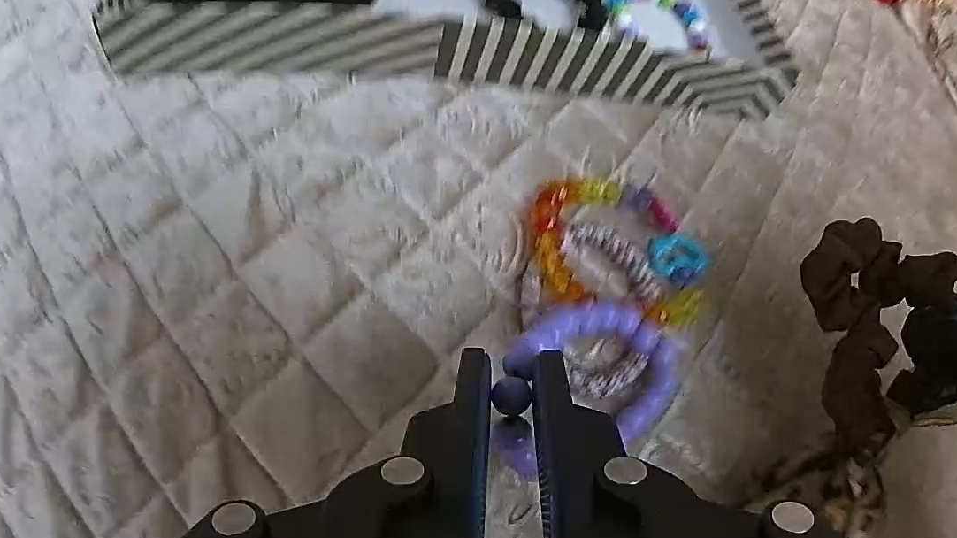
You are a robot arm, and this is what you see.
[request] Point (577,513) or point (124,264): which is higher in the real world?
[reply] point (577,513)
